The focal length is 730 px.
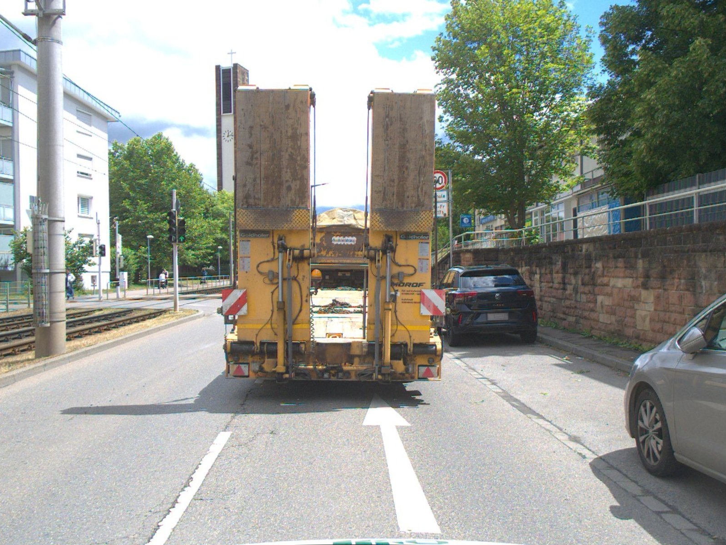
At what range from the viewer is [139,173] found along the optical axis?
63.6 m

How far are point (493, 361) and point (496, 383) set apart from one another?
7.36 feet

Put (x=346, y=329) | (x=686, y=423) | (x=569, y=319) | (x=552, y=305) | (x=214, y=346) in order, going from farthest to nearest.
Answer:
(x=552, y=305) > (x=569, y=319) > (x=214, y=346) > (x=346, y=329) > (x=686, y=423)

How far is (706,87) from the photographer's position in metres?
14.8

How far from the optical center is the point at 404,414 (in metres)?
7.91

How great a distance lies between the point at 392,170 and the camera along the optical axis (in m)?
8.29

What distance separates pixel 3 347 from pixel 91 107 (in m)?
38.9

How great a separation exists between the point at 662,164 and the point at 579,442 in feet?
39.0

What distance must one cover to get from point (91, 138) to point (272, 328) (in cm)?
4826

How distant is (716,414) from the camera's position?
4.67 metres

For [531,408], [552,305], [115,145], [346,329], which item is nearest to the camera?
[531,408]

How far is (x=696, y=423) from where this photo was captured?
16.2 ft

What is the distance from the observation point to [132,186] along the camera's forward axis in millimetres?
63864

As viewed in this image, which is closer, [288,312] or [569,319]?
[288,312]

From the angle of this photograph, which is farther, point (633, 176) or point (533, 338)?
point (633, 176)

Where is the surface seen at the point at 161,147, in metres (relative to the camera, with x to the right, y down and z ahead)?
(-17.78, -10.49, 64.39)

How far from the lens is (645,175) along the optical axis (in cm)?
1736

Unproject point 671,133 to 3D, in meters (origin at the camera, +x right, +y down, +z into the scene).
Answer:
(6.41, -2.76, 15.32)

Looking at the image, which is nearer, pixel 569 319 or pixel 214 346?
pixel 214 346

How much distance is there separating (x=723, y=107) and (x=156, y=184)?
5623cm

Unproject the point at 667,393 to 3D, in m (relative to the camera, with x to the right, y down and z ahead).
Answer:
(2.22, 0.84, 5.39)

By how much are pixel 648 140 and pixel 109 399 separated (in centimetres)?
1236

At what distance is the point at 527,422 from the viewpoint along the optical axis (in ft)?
24.5
